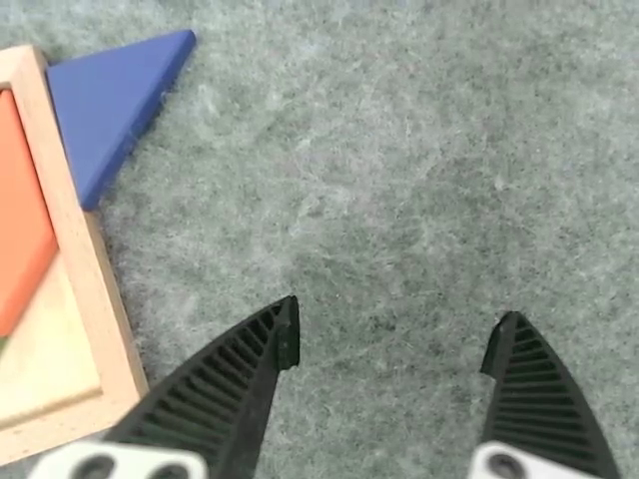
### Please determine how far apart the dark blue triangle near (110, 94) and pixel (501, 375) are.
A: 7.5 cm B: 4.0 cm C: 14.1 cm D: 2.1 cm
C

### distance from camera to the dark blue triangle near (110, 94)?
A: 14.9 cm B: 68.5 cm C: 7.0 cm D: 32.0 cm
A

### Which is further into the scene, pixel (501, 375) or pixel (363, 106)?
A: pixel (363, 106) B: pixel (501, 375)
A

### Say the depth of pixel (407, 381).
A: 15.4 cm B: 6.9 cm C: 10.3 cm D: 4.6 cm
A

